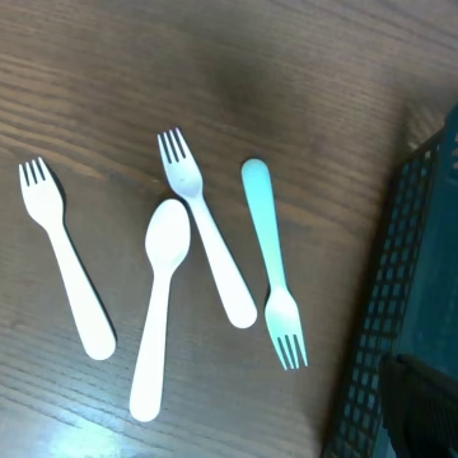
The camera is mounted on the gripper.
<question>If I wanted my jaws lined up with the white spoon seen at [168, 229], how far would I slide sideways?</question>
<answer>0.3 in left</answer>
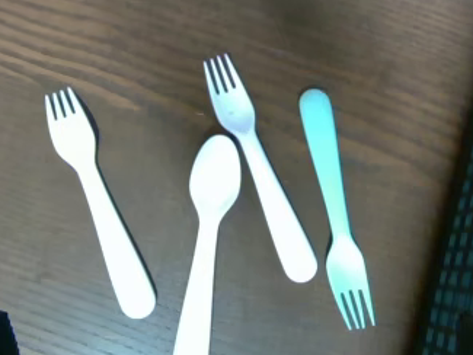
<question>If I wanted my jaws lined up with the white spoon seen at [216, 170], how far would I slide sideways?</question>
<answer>0.3 in left</answer>
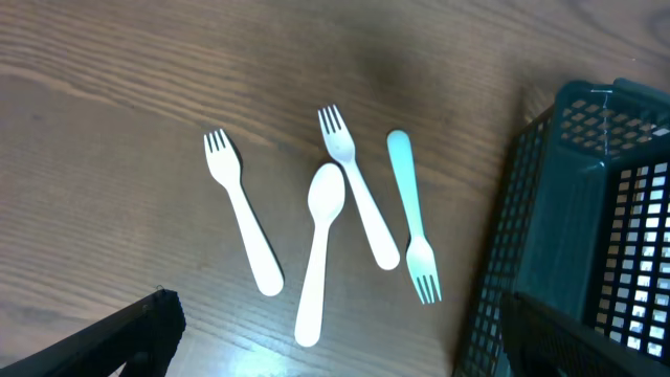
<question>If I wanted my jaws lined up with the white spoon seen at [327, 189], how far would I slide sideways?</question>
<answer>0.3 in left</answer>
